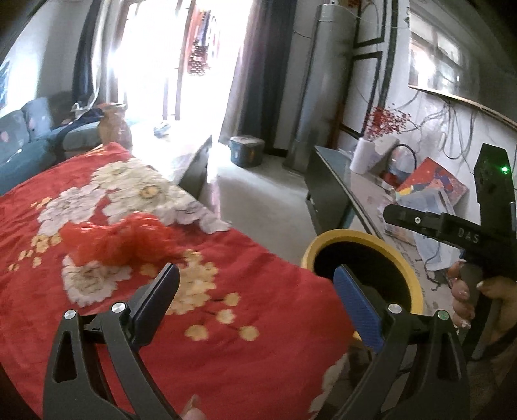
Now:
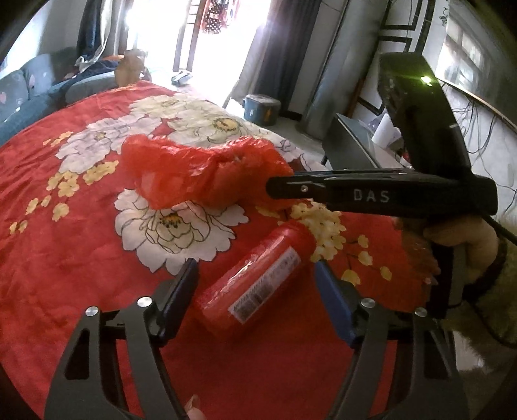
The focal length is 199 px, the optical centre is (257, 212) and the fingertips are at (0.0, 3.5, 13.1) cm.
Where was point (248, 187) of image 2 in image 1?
[131, 252]
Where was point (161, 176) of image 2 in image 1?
[79, 247]
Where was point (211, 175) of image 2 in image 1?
[105, 245]
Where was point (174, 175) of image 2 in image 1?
[85, 246]
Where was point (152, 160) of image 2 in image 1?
[74, 237]
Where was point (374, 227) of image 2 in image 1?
[256, 285]
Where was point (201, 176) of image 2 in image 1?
[99, 246]
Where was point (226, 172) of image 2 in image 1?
[113, 243]
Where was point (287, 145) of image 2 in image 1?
[194, 207]
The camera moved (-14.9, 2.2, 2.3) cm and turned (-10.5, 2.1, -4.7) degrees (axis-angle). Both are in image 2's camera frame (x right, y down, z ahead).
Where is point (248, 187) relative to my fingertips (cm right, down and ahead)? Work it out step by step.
Match in image 1: (131, 252)
Lens distortion: too large to triangulate
Depth by eye ≈ 17.0 cm
Right of the camera = (x - centre x) · depth / focal length = (248 - 257) · 17.0 / 199 = -0.8 cm
Down from the camera = (y - centre y) · depth / focal length = (187 - 212) · 17.0 / 199 = -2.1 cm
From the fingertips = (right, down, depth) - fingertips = (-0.8, -2.1, 17.0) - (0.0, 3.5, 13.1) = (-0.8, -5.6, 3.9) cm
Would the fingertips close on that exact spot? no
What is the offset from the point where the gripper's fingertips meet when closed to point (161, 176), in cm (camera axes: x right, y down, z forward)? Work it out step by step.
Match in image 1: (79, 247)
Lens distortion: too large to triangulate
Depth by eye ≈ 13.0 cm
Right of the camera ≈ -6.9 cm
Down from the camera ≈ -2.6 cm
From the fingertips = (right, down, depth) - fingertips = (-6.9, -2.6, 13.0) - (0.0, 3.5, 13.1) = (-6.9, -6.1, -0.1) cm
Would the fingertips close on that exact spot? no
